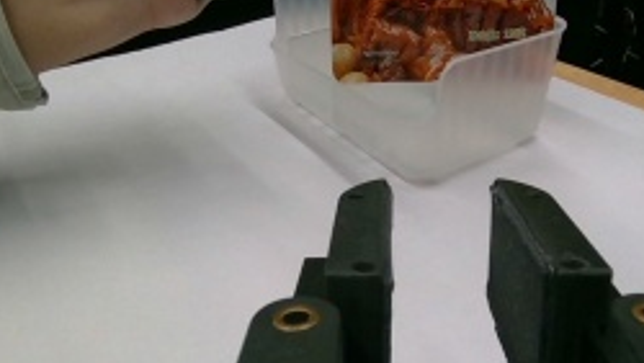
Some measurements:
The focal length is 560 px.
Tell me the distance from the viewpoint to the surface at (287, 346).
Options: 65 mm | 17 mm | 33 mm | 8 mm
65 mm
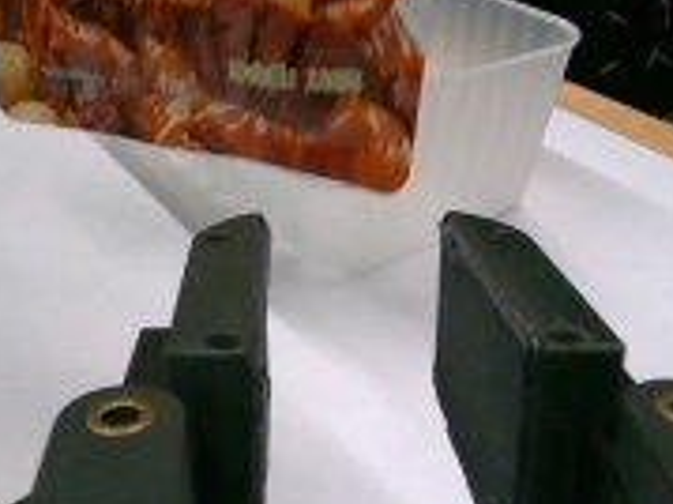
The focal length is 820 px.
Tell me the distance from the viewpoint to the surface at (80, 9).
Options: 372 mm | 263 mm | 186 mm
263 mm
